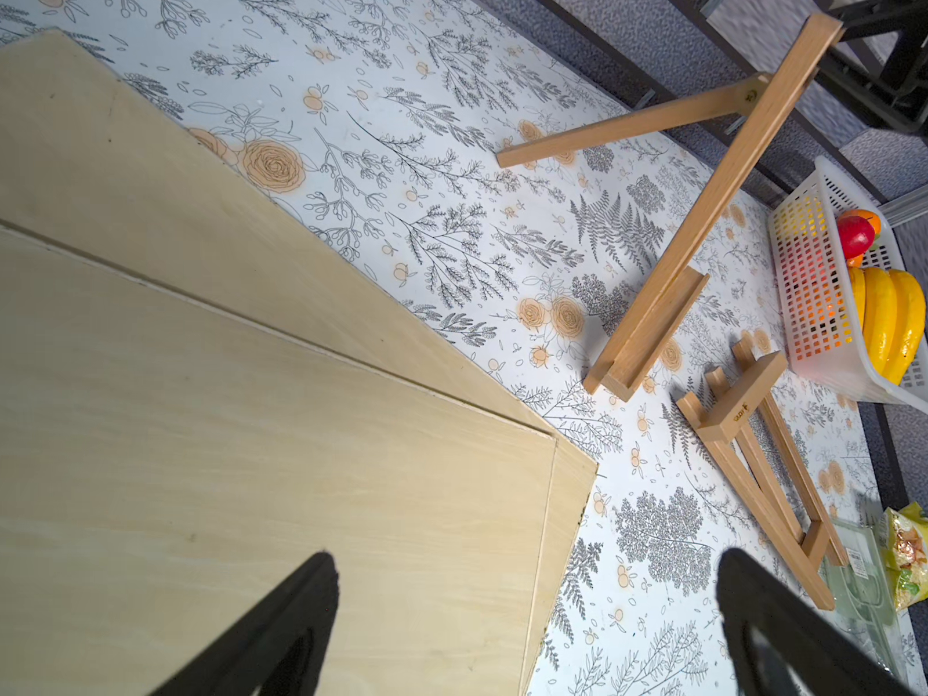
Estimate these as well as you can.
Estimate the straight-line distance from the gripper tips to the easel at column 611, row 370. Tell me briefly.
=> I'd put it at 25.3cm.
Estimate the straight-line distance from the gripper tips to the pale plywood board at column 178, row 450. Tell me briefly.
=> I'd put it at 20.8cm.
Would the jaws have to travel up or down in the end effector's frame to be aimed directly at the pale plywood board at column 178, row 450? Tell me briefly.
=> It's down.
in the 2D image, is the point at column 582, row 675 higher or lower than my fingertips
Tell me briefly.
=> The point at column 582, row 675 is lower in the 2D image.
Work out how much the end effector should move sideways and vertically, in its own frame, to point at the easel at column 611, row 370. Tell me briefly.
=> Go 7.6cm right and 8.1cm down.
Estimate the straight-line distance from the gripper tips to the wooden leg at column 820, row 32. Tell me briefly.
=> I'd put it at 28.4cm.
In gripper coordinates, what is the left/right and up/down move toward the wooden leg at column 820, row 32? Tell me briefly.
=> The gripper should go 15.9cm right and 13.4cm up.
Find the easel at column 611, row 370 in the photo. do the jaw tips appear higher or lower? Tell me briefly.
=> The jaw tips are lower in the photo.
